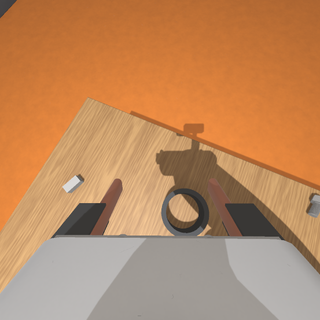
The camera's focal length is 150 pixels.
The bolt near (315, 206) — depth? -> That's 33.1 cm.
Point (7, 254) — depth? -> That's 33.5 cm.
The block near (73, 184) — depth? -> That's 35.4 cm.
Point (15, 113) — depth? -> That's 115.1 cm.
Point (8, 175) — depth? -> That's 103.0 cm.
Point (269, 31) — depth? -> That's 129.4 cm.
